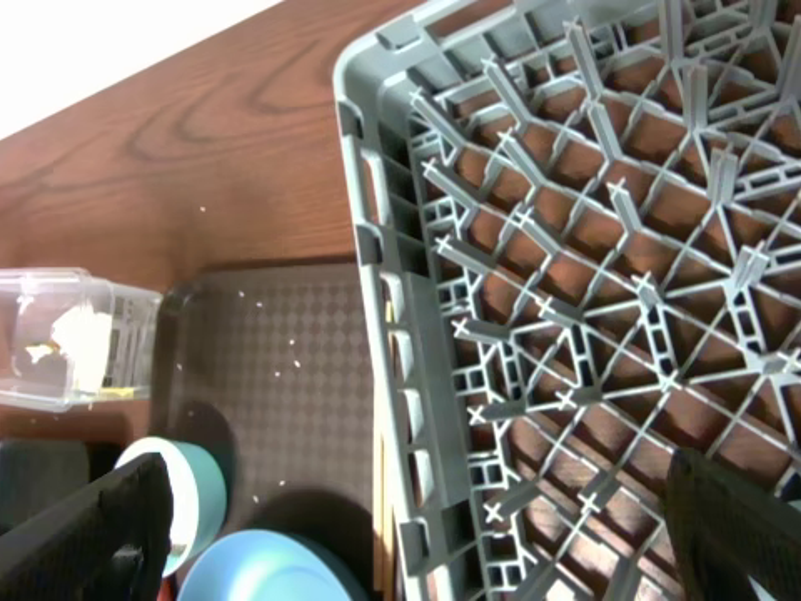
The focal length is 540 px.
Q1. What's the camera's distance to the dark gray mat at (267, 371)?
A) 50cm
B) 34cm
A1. A

